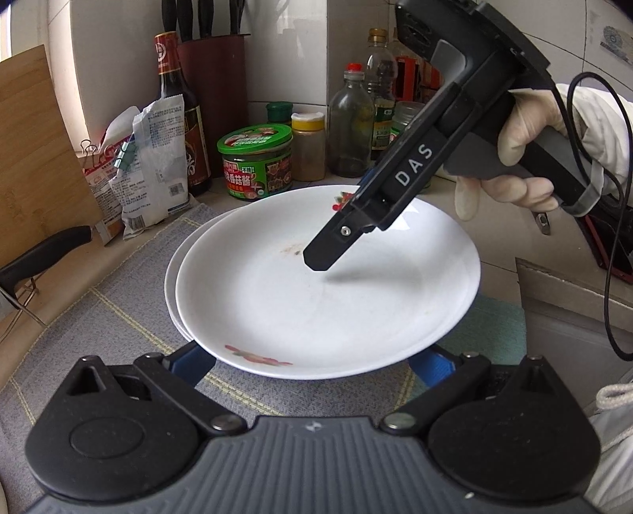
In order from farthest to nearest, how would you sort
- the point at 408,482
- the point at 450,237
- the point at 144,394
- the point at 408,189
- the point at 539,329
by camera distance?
1. the point at 539,329
2. the point at 450,237
3. the point at 408,189
4. the point at 144,394
5. the point at 408,482

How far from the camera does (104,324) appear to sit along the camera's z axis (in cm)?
22.8

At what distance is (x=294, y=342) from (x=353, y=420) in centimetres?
9.3

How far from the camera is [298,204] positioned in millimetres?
235

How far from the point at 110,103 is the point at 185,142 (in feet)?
0.497

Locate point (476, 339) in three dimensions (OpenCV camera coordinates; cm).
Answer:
(14.0, 6.4, 22.0)

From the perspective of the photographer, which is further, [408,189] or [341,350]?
[341,350]

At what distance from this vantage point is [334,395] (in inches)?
7.50

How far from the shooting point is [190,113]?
0.327 metres

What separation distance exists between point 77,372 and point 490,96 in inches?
8.00

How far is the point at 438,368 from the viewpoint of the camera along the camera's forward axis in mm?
104

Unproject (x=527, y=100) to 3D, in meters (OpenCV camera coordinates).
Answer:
(0.123, -0.095, 0.116)

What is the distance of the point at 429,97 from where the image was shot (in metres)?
0.554

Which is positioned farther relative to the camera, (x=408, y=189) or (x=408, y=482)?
(x=408, y=189)

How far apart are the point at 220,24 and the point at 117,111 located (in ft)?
0.715

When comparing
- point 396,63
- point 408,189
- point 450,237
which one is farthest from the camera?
point 396,63

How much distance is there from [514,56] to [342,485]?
0.574 feet

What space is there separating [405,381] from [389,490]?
172 millimetres

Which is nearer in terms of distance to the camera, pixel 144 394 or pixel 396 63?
pixel 144 394

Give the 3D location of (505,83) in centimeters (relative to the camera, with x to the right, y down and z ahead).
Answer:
(9.4, -8.9, 10.1)

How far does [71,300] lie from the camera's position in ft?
0.811

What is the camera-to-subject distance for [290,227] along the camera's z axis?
229 millimetres

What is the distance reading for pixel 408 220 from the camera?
0.197 m
